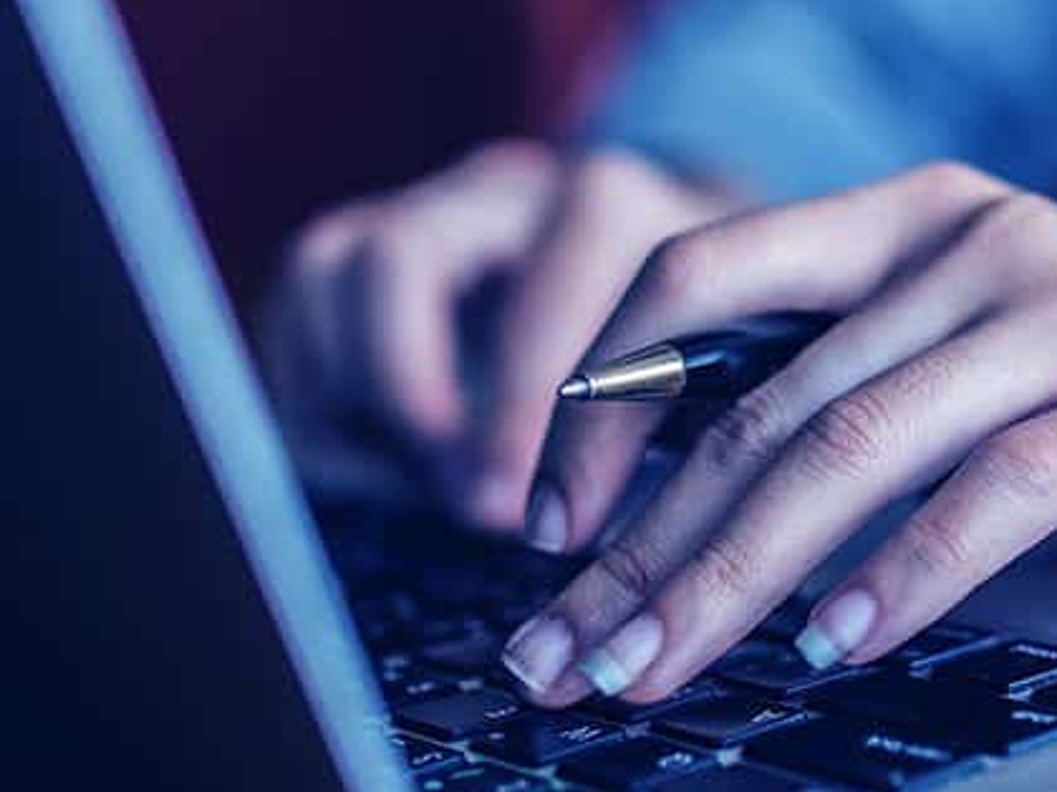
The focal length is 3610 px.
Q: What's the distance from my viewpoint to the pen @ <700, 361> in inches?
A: Around 23.9 inches.
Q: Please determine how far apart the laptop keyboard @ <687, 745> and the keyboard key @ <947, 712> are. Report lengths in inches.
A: I get 1.6 inches.
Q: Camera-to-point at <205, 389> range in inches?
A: Its depth is about 16.9 inches.
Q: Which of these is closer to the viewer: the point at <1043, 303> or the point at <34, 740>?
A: That would be the point at <34, 740>.
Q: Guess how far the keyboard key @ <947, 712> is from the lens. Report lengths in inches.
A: Approximately 21.3 inches.
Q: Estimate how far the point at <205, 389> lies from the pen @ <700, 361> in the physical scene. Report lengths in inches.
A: About 7.3 inches apart.
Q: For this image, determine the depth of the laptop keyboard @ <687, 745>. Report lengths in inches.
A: That's 20.8 inches.
